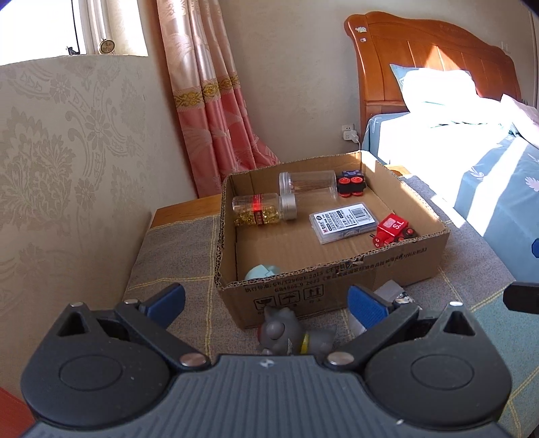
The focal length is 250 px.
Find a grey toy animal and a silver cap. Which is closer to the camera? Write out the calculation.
Grey toy animal: at (281, 335), depth: about 20.4 cm
Silver cap: at (289, 207), depth: about 35.8 cm
Comparison: 20.4 < 35.8
Closer to the camera: grey toy animal
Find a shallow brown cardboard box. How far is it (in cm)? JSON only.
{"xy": [315, 280], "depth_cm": 22.7}
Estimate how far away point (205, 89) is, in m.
0.734
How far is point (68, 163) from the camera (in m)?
0.248
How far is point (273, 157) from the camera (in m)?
1.307
